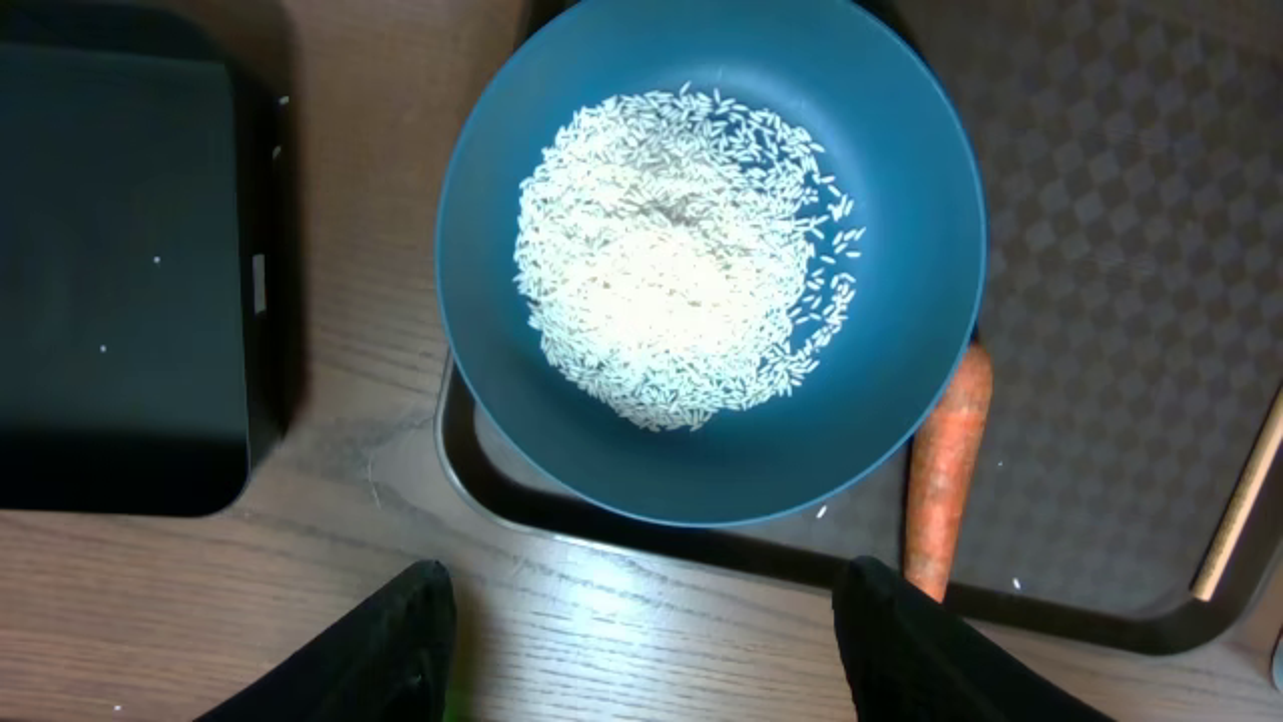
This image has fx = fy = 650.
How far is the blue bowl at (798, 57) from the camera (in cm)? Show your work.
Real size ≈ 20.5 cm
Edges: (438, 262), (985, 262)
Apparent size = 985 − 438 = 547 px
Distance from the camera = focal length × real size / apparent size = 650 × 20.5 / 547 = 24.4 cm
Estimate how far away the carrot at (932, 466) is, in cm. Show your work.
Real size ≈ 2.6 cm
Edges: (911, 461), (971, 476)
Apparent size = √((971 − 911)² + (476 − 461)²) = 62 px
Distance from the camera = focal length × real size / apparent size = 650 × 2.6 / 62 = 27.3 cm
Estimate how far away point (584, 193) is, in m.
0.27
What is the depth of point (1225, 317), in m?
0.31
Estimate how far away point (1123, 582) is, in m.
0.33
